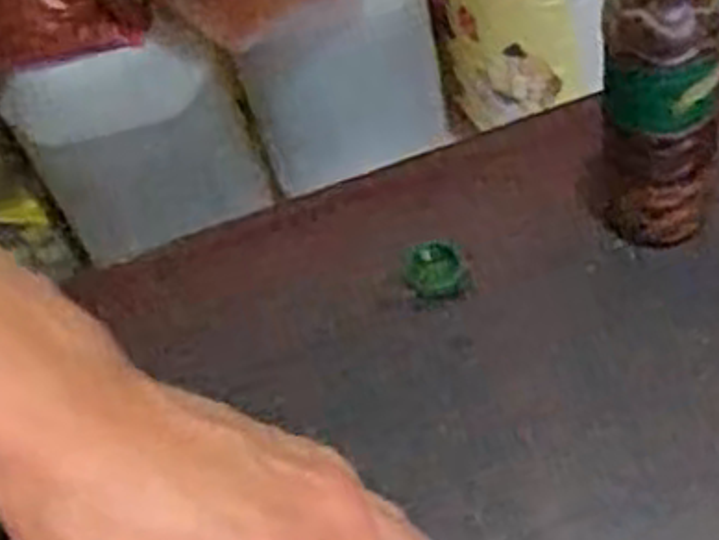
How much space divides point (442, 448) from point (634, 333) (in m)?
0.122

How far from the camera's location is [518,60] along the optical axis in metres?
1.403

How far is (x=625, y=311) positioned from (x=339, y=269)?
160 millimetres

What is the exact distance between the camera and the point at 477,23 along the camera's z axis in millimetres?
1367

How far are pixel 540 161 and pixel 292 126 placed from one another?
64.6 centimetres

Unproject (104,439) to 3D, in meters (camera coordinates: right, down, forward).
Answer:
(-0.068, 0.045, 0.352)

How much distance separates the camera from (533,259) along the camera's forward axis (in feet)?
2.326

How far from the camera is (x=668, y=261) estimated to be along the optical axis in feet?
2.295

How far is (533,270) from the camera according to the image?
706 mm

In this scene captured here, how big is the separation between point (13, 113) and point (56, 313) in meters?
0.957

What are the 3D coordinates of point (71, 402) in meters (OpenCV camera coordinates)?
(-0.077, 0.035, 0.356)

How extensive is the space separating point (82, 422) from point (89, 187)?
1024 mm

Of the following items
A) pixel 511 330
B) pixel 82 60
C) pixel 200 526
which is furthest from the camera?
pixel 82 60

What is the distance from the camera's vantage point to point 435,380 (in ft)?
2.215

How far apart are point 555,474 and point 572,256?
0.128 meters

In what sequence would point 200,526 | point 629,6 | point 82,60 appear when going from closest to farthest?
point 200,526 < point 629,6 < point 82,60

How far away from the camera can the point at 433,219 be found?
0.722 meters

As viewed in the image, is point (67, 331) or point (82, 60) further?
point (82, 60)

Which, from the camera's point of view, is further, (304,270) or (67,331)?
(304,270)

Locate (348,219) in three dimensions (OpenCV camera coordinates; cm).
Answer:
(-0.6, -2.9, 73.0)

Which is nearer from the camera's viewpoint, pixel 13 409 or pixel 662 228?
pixel 13 409

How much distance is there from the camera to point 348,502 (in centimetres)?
36.5

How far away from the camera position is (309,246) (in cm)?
72.1
